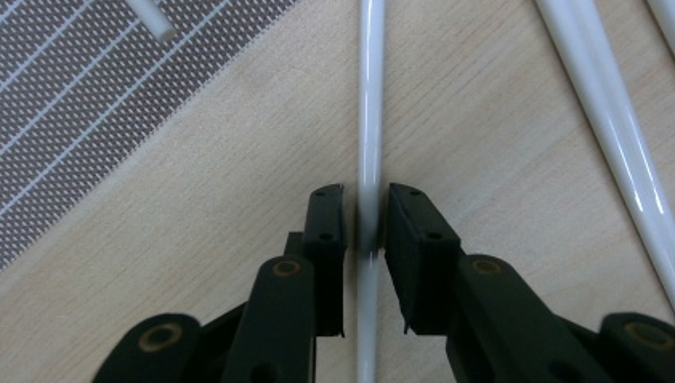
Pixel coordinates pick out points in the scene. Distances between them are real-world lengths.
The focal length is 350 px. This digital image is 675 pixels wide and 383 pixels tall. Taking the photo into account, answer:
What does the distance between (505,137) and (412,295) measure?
0.063m

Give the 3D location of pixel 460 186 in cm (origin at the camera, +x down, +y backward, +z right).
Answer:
(-0.2, -11.0, 3.9)

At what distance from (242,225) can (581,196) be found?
10.9cm

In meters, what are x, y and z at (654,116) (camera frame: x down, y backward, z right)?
(-0.023, -0.107, 0.098)

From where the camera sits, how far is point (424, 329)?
3.00 inches

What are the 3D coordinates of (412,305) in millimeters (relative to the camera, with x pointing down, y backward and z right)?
(24, -74, 16)

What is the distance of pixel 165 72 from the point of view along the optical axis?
103 mm

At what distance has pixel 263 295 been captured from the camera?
61 millimetres

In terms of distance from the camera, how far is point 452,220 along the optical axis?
0.112m

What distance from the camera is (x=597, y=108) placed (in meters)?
0.103

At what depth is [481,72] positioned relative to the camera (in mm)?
104

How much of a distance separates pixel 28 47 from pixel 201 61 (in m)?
0.051

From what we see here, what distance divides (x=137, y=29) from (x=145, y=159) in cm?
3.8

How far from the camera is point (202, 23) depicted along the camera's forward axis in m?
0.101

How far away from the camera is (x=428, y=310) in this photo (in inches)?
2.93

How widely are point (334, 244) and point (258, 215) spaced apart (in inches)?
1.86

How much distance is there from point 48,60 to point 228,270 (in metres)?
0.082

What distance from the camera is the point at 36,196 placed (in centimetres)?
10.9
